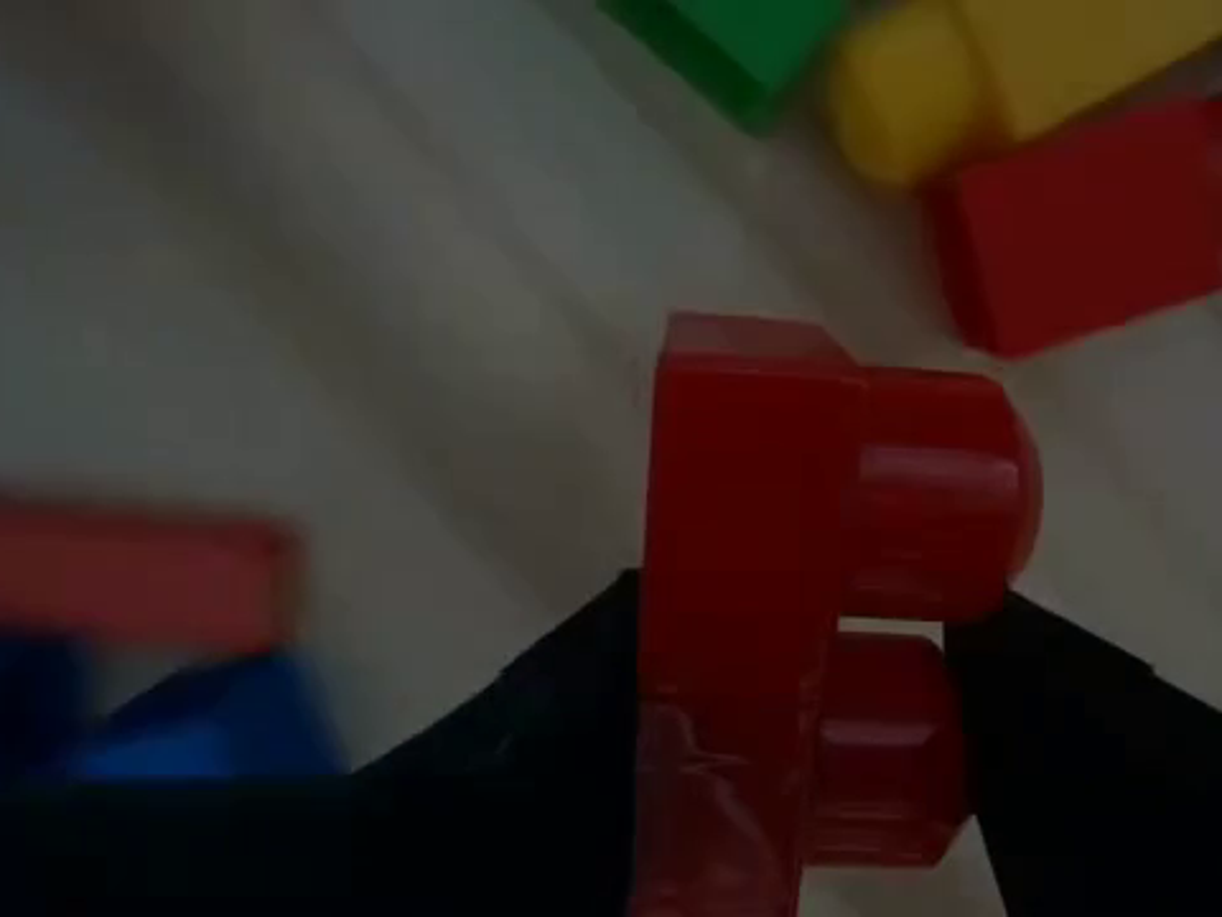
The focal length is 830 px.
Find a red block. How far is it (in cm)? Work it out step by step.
Location: (1093, 230)
Endpoints: (1099, 123), (1162, 305)
Size in the image = sqrt((1162 - 1099)^2 + (305 - 123)^2) = 193 px
Physical size: about 3.0 cm
Depth = focal length * physical size / size in the image = 830 * 3.0 / 193 = 12.9 cm
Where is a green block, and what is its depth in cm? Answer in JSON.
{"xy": [737, 47], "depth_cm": 12.4}
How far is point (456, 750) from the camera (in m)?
0.061
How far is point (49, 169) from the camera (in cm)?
16.4
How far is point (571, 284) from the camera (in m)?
0.166
